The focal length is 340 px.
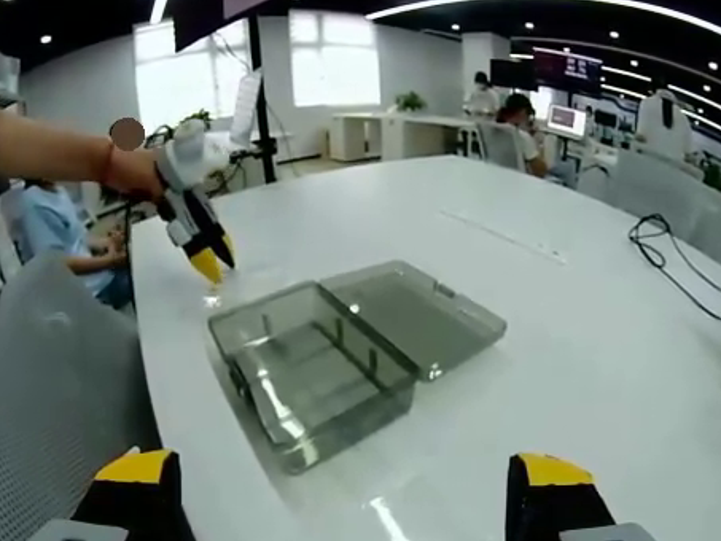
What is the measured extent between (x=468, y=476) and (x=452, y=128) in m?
4.589

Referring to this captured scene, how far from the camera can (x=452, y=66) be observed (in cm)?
573.4

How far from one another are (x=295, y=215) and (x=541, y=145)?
1.965 metres

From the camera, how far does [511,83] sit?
3135 millimetres

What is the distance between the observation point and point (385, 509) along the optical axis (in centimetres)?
17.5

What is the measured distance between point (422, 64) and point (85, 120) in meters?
5.694

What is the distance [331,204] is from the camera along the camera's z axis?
71.1 cm

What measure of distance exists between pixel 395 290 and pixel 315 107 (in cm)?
528.2

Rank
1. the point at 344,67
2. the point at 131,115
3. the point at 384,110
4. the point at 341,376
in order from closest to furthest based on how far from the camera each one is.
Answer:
1. the point at 341,376
2. the point at 131,115
3. the point at 344,67
4. the point at 384,110

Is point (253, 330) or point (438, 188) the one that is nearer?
point (253, 330)

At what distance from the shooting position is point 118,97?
335.2cm

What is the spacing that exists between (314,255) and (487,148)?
200.1 centimetres

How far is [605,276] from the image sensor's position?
44.3cm

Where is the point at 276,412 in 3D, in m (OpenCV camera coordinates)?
(-0.067, 0.113, 0.246)

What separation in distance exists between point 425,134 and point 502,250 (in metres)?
3.901

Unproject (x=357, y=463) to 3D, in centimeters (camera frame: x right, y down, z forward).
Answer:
(-0.1, 13.4, 20.7)

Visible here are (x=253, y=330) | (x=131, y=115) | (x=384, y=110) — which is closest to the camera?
(x=253, y=330)

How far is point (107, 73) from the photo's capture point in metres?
3.108

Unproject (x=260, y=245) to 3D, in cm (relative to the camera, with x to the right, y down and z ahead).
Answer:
(-16.3, -4.2, 53.3)

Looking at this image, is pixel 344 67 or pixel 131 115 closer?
pixel 131 115

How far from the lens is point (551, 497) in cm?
7.0

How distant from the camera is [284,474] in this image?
0.647 feet
